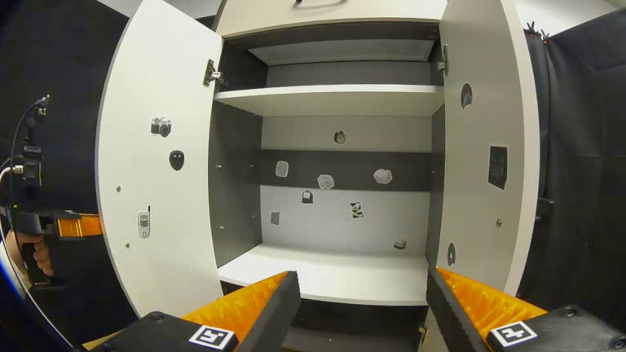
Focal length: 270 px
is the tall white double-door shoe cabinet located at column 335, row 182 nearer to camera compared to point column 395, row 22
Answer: No.
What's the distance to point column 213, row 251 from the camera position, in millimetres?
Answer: 476
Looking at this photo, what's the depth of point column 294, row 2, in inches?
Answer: 15
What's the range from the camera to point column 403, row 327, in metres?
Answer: 0.50
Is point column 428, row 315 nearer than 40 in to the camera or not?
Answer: Yes.
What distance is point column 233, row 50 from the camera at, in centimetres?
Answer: 46
